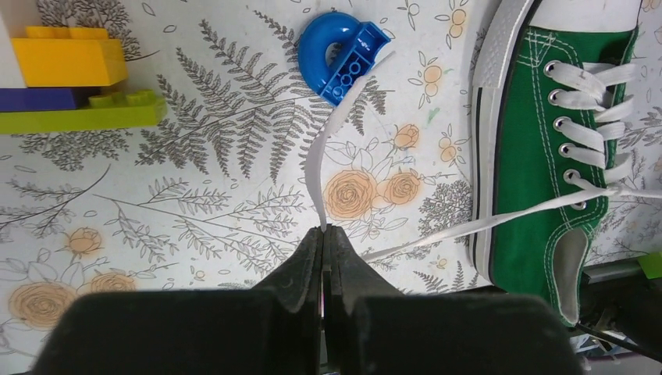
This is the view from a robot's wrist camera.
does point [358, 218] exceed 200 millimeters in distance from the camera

Yes.

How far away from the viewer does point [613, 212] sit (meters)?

Somewhere near 0.328 meters.

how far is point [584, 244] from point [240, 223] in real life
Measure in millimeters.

Estimated: 242 millimeters.

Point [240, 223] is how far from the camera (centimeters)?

About 23.1 centimeters.

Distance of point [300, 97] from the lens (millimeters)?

Around 205 millimeters.

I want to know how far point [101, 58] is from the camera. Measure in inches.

Maybe 5.7 inches.

